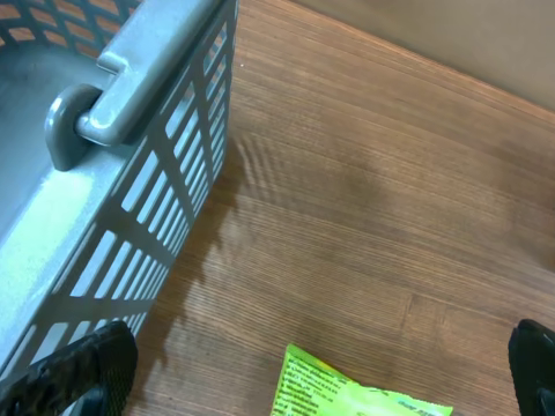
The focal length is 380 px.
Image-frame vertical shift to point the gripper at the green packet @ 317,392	down
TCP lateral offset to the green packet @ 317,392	left: 0.5 centimeters
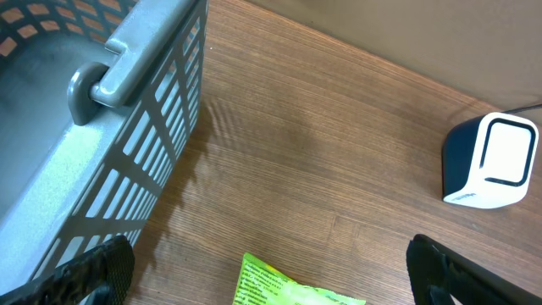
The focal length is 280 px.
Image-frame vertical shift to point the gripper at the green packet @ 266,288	down
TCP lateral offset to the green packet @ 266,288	left: 0.5 centimeters
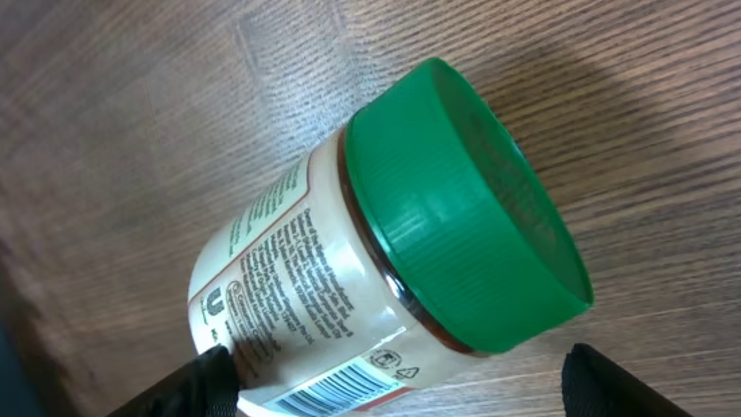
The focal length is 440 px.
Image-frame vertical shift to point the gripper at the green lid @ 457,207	up
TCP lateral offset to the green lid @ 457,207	right: 1.0 centimeters
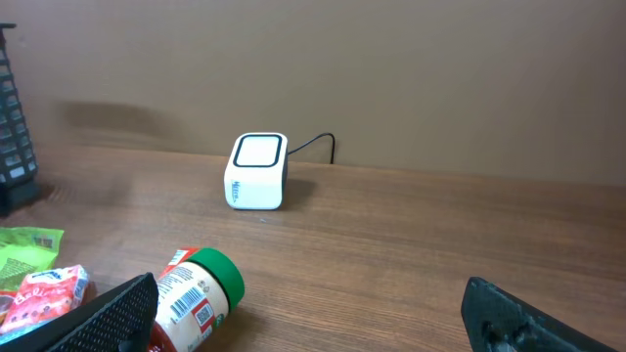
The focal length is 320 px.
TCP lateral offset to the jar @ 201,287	left: 9.2 centimeters
